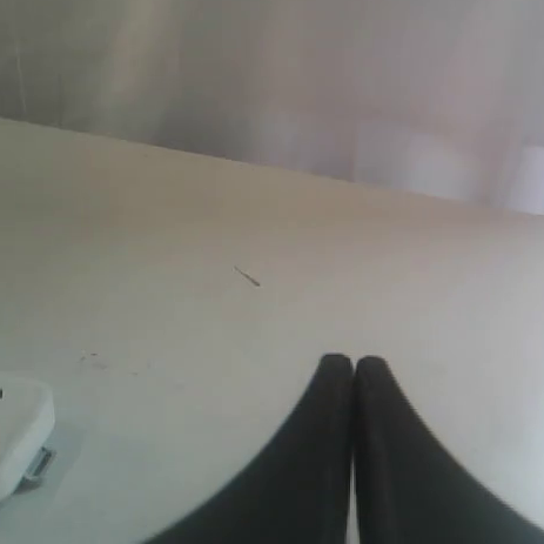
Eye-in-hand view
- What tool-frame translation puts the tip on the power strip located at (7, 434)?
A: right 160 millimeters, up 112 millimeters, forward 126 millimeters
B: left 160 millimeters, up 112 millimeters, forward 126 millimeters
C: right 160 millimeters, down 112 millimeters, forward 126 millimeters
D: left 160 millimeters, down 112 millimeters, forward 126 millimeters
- D
